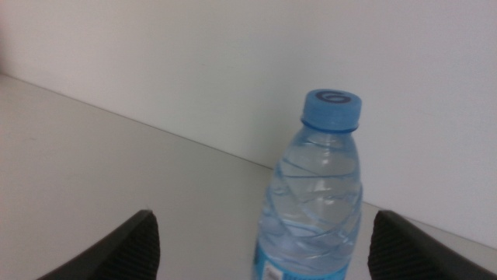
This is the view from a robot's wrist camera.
Compared with the fingertips, the bottle at pixel (318,203) sits off to the side by 3.3cm right.
The range from the camera to the bottle at pixel (318,203) is 20.2cm.
